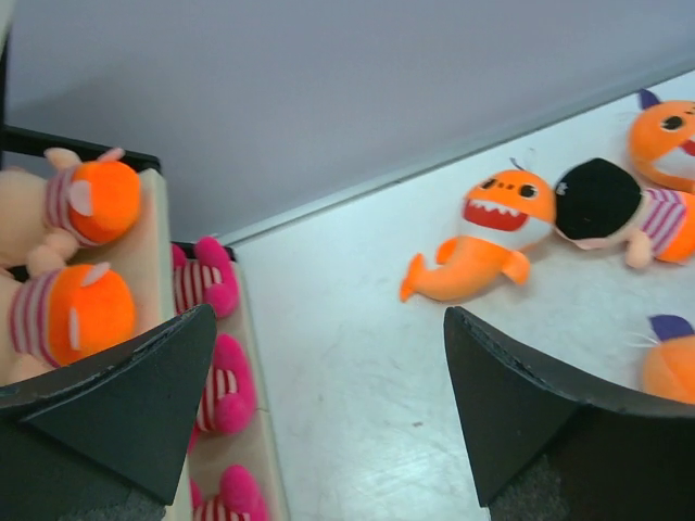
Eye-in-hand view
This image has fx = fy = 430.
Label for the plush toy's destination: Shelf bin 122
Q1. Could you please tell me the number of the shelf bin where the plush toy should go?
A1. The plush toy should go in shelf bin 122.

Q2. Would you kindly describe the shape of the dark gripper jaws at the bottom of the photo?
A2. They are angular wedges that narrow toward their tips.

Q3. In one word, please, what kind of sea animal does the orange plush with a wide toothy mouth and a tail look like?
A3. Shark

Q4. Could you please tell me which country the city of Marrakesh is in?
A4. Marrakesh is in Morocco.

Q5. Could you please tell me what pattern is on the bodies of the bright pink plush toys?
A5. Horizontal stripes

Q6. How far does the doll at x=619, y=212 lie from the point of view of this shot? No need to be exact. Answer in a sentence.
A6. The camera's distance to the doll at x=619, y=212 comes out to 50 cm.

